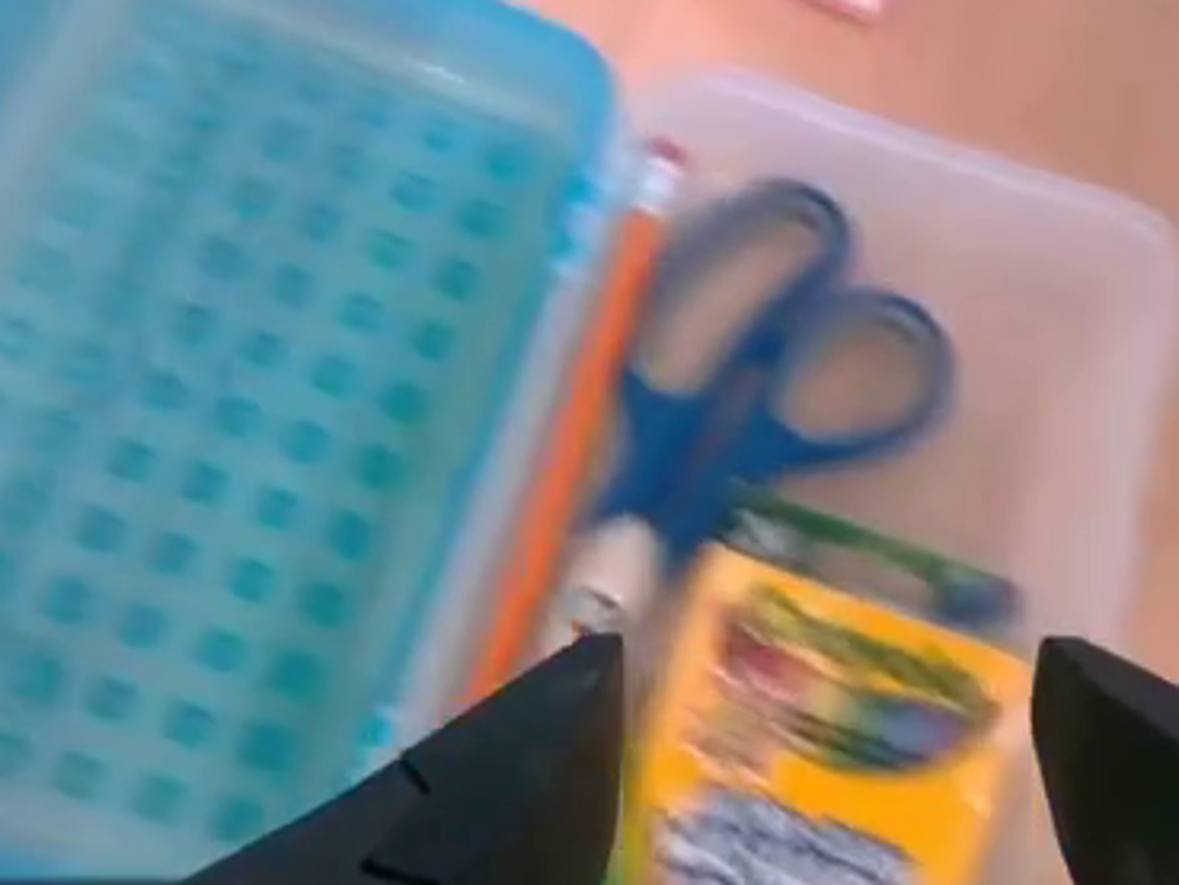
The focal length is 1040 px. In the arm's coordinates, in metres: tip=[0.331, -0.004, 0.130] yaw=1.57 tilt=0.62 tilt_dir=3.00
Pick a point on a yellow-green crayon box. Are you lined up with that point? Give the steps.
Yellow-green crayon box: pixel (803, 809)
Where the gripper would land if lowered vertically: (739, 744)
Gap right in the image ≈ 0.013 m
Gap up in the image ≈ -0.013 m
Image right, in the arm's axes = (cos(yaw), sin(yaw)) = (cos(1.57), sin(1.57)) = (0.001, 1.000)
Image up, in the arm's axes = (-sin(yaw), cos(yaw)) = (-1.000, 0.001)
Move = gap right × image right + gap up × image up = 0.013 × (0.001, 1.000) + (-0.013) × (-1.000, 0.001) = (0.013, 0.013) m
Goal = tip + move = (0.331, -0.004) + (0.013, 0.013) = (0.344, 0.009) m
Distance to move = √(0.013² + 0.013²) = 0.018 m
Lined up (within 0.02 m)? 0.018 < 0.02, so yes
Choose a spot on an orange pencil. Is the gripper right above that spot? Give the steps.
Orange pencil: pixel (557, 455)
Where the gripper would land if lowered vertically: (739, 744)
Gap right in the image ≈ -0.040 m
Gap up in the image ≈ 0.066 m
Image right, in the arm's axes = (cos(yaw), sin(yaw)) = (cos(1.57), sin(1.57)) = (0.001, 1.000)
Image up, in the arm's axes = (-sin(yaw), cos(yaw)) = (-1.000, 0.001)
Move = gap right × image right + gap up × image up = -0.040 × (0.001, 1.000) + 0.066 × (-1.000, 0.001) = (-0.066, -0.040) m
Goal = tip + move = (0.331, -0.004) + (-0.066, -0.040) = (0.265, -0.044) m
Distance to move = √((-0.066)² + (-0.040)²) = 0.077 m
Lined up (within 0.02 m)? 0.077 ≥ 0.02, so no
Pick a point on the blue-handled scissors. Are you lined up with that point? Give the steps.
Blue-handled scissors: pixel (774, 362)
Where the gripper would land if lowered vertically: (739, 744)
Gap right in the image ≈ 0.011 m
Gap up in the image ≈ 0.092 m
Image right, in the arm's axes = (cos(yaw), sin(yaw)) = (cos(1.57), sin(1.57)) = (0.001, 1.000)
Image up, in the arm's axes = (-sin(yaw), cos(yaw)) = (-1.000, 0.001)
Move = gap right × image right + gap up × image up = 0.011 × (0.001, 1.000) + 0.092 × (-1.000, 0.001) = (-0.092, 0.011) m
Goal = tip + move = (0.331, -0.004) + (-0.092, 0.011) = (0.239, 0.007) m
Distance to move = √((-0.092)² + 0.011²) = 0.093 m
Lined up (within 0.02 m)? 0.093 ≥ 0.02, so no
